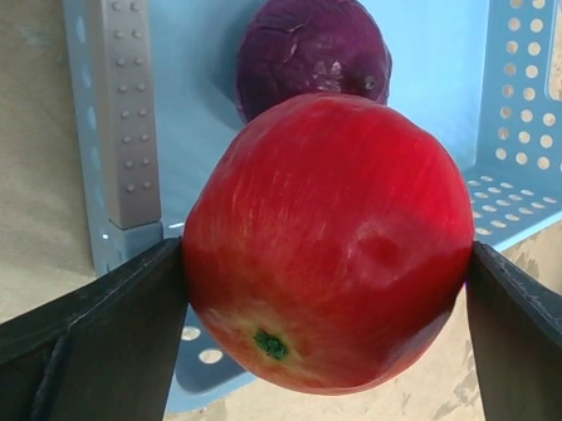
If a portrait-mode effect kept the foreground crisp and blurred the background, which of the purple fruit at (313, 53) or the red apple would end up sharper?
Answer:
the red apple
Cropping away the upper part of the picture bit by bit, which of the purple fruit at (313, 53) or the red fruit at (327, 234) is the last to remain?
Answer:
the red fruit
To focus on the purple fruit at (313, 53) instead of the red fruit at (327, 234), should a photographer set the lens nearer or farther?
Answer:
farther
